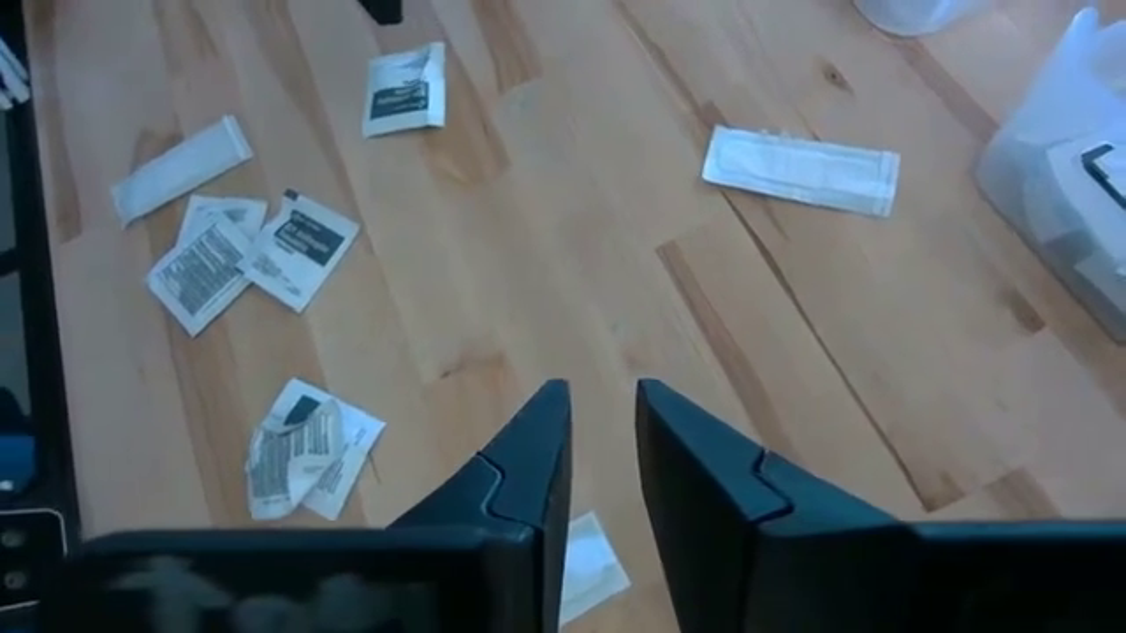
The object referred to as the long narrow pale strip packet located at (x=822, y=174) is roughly 0.09 meters long.
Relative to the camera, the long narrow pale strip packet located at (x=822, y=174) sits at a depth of 0.28 meters.
